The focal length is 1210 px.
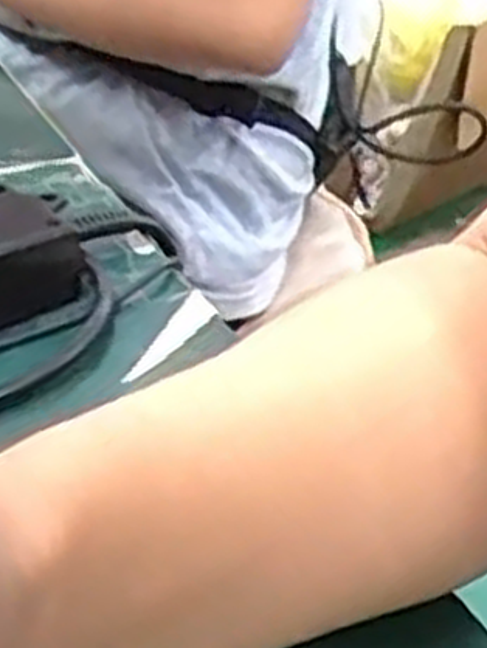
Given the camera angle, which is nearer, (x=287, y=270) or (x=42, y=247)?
(x=42, y=247)

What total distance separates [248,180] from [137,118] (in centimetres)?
9.2

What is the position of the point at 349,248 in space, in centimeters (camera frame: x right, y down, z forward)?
(8.7, -6.0, 101.5)

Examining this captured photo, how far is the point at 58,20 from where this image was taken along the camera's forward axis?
786 millimetres

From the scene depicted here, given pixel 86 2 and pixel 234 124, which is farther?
pixel 234 124

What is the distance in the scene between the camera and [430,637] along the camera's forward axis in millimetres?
303

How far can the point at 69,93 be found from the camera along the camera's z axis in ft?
2.83

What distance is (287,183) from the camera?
3.020ft

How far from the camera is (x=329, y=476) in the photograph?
0.890 feet

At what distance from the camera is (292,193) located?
0.93m

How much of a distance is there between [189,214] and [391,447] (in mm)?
590

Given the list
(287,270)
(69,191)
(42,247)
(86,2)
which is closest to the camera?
(42,247)

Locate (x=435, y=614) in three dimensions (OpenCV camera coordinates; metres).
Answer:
(0.050, 0.075, 0.307)

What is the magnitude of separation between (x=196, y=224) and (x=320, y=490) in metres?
0.62

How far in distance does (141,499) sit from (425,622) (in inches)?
4.58

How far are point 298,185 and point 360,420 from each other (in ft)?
2.17

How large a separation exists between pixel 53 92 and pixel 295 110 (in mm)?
171

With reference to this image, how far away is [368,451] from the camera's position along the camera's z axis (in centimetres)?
28.5

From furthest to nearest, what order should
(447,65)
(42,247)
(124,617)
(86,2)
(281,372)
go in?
(447,65)
(86,2)
(42,247)
(281,372)
(124,617)

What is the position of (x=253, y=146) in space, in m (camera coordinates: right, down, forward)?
(0.007, -0.121, 0.870)

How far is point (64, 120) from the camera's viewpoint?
862 millimetres

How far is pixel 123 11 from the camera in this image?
2.561 feet

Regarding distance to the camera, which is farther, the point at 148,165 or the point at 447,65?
the point at 447,65
